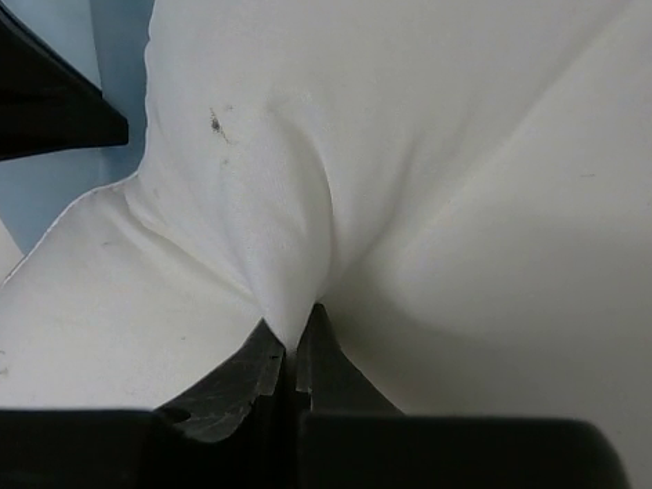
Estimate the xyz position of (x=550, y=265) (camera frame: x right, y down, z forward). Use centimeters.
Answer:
(7.4, 0.7, 17.9)

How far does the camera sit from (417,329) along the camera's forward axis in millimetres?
199

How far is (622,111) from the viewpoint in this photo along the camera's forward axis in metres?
0.164

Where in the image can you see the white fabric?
[288,270]

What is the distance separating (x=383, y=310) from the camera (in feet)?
0.659

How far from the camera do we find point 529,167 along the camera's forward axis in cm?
17.6

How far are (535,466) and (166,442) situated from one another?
2.4 centimetres

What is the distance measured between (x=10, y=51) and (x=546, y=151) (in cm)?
20.6

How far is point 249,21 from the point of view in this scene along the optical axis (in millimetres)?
185

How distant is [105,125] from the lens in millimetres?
262

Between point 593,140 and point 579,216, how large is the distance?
0.024 meters

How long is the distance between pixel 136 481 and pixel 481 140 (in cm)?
16.9

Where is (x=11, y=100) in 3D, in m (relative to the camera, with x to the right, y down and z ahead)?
(-0.132, -0.060, 0.223)

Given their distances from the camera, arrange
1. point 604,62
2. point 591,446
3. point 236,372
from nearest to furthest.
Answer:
point 591,446, point 236,372, point 604,62

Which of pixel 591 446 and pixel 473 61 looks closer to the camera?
pixel 591 446

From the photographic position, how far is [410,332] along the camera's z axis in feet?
0.657

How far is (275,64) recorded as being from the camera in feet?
0.591

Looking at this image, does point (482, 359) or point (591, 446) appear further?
point (482, 359)
